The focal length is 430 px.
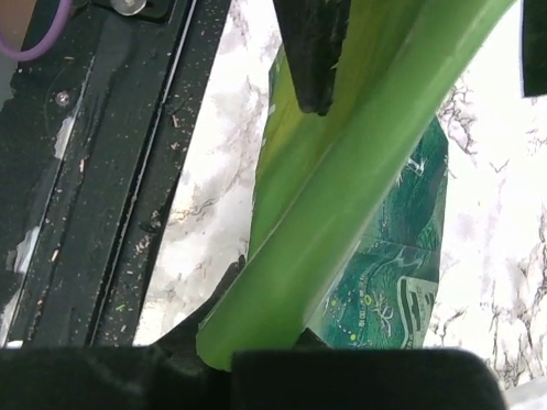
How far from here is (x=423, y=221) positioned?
229 millimetres

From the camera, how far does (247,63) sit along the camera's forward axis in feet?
1.200

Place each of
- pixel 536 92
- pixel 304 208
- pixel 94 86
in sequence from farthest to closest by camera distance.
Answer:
pixel 94 86
pixel 536 92
pixel 304 208

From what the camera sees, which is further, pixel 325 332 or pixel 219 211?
pixel 219 211

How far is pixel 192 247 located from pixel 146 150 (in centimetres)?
9.0

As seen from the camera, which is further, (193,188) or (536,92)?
(193,188)

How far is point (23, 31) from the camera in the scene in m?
0.364

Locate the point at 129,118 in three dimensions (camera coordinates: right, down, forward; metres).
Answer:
(-0.120, -0.072, 0.359)

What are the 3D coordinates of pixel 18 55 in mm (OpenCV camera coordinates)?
(-192, -112, 321)

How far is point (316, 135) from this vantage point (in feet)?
0.401

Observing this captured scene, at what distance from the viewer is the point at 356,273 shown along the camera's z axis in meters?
0.211

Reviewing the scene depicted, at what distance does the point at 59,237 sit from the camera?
34.4 cm

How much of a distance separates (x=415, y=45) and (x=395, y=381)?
5.5 centimetres

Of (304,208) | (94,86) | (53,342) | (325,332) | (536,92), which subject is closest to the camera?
(304,208)

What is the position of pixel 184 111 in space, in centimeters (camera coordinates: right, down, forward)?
(-7.5, -7.8, 36.3)

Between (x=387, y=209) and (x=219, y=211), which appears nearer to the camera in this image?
(x=387, y=209)

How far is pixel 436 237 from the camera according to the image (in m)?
0.241

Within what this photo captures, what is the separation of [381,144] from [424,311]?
0.686 ft

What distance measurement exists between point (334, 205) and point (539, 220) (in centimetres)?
35.3

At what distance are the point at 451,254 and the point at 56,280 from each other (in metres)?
0.317

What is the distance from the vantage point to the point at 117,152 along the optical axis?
35.5 centimetres

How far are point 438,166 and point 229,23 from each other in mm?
226

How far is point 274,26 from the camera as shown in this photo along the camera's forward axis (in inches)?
14.60
